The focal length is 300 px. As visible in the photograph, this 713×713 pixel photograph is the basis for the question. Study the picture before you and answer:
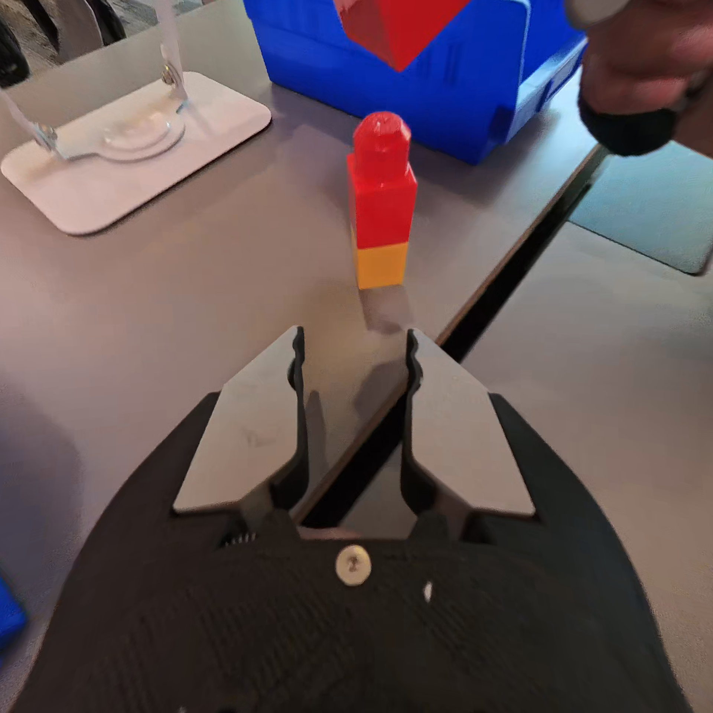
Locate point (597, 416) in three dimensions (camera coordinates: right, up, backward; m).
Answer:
(0.137, -0.034, -0.170)

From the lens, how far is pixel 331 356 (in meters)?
0.193

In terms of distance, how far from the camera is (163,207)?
0.845 ft

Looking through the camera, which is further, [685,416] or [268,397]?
[685,416]

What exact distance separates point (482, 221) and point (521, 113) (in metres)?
0.083

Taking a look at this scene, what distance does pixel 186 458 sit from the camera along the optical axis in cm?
7.2

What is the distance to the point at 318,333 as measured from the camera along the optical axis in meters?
0.200

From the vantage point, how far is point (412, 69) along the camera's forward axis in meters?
0.237

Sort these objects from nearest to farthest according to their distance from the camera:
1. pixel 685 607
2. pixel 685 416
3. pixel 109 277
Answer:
pixel 685 607 → pixel 685 416 → pixel 109 277

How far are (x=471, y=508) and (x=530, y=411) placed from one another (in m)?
0.135

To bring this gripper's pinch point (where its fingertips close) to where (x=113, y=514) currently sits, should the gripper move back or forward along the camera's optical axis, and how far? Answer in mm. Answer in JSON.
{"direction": "back", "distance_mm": 92}

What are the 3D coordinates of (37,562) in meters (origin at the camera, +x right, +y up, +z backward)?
(-0.159, -0.102, -0.149)

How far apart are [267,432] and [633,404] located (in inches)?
8.11

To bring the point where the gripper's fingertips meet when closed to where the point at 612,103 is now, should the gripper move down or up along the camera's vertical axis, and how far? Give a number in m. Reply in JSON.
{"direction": "up", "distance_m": 0.084}

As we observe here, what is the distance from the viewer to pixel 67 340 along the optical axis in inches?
8.00

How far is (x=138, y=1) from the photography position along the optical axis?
2457 millimetres

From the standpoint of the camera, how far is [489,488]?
6.6 centimetres

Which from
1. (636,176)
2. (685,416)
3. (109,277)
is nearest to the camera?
(685,416)

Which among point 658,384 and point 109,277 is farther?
point 109,277

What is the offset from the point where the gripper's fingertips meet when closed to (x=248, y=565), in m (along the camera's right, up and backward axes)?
(-0.017, -0.049, 0.103)

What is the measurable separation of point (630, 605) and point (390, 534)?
11.5 cm

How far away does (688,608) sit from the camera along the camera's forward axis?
133mm

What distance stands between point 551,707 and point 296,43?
1.399ft

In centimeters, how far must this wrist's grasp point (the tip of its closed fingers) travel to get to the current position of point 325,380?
4.8

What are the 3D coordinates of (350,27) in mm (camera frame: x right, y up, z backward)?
(-2, 102, -93)

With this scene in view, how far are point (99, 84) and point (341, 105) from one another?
0.296 m
